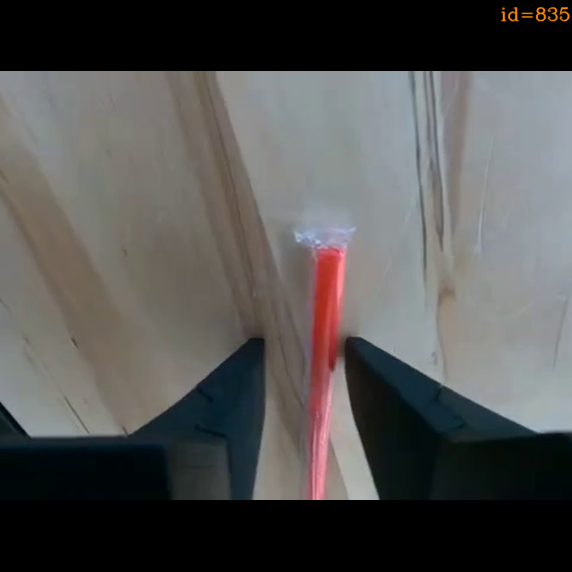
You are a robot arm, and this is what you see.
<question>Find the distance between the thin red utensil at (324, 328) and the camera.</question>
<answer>10.2 centimetres.</answer>
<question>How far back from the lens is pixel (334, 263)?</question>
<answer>9.3 centimetres.</answer>
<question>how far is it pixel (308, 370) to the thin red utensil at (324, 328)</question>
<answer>1.5 centimetres.</answer>
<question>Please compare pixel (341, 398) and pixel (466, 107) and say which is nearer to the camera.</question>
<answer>Pixel (466, 107).</answer>
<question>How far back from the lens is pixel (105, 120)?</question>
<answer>7.7 centimetres.</answer>
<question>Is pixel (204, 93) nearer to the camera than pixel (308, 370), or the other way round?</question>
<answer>Pixel (204, 93).</answer>
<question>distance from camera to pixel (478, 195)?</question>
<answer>9.0 centimetres.</answer>
